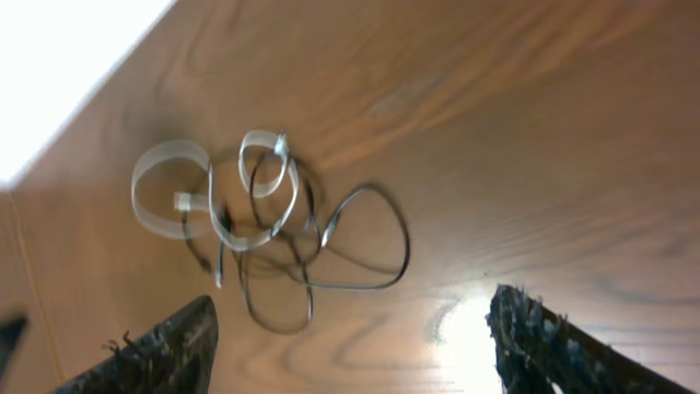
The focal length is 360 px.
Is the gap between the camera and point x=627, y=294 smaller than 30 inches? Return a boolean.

true

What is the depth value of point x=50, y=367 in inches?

approximately 36.1 inches

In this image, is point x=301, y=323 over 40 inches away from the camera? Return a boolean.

false

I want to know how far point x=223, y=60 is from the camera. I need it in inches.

approximately 19.9 inches

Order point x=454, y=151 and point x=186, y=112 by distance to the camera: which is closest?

point x=454, y=151

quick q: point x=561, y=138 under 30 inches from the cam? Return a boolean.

true

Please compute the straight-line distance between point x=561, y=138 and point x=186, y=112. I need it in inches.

approximately 20.3 inches

